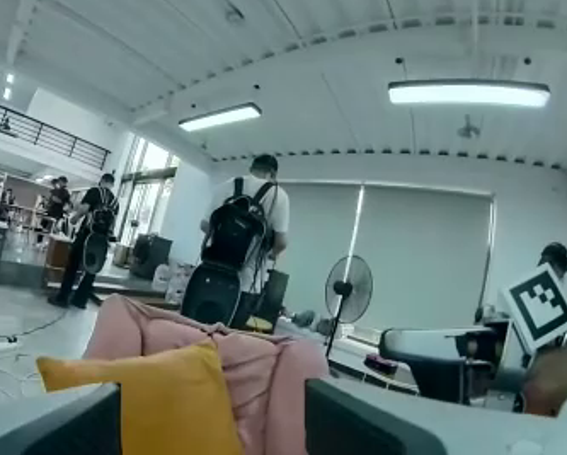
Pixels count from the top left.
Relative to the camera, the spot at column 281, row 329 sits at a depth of 352 centimeters.
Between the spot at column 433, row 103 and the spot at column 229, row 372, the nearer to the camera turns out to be the spot at column 229, row 372.
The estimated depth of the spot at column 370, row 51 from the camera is 184 centimeters.
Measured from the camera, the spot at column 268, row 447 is 51 centimeters away.
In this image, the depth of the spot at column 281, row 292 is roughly 329 centimeters.
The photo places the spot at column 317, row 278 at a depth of 389 centimeters.
